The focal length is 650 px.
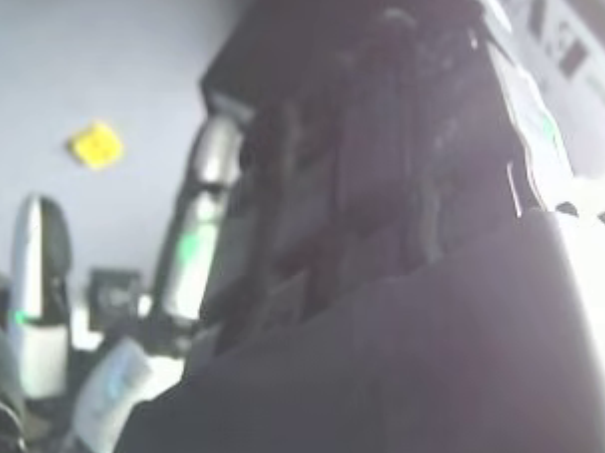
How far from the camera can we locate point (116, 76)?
40.5cm

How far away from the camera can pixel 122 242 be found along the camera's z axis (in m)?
0.605

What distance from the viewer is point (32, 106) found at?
0.387 meters

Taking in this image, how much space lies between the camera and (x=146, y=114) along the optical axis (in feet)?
1.495

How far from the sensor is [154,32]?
15.41 inches

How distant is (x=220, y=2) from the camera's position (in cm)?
40.0

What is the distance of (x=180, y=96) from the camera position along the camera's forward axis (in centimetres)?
45.9

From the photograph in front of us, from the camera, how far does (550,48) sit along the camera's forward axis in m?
0.234

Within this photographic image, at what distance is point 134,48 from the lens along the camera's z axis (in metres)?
0.393
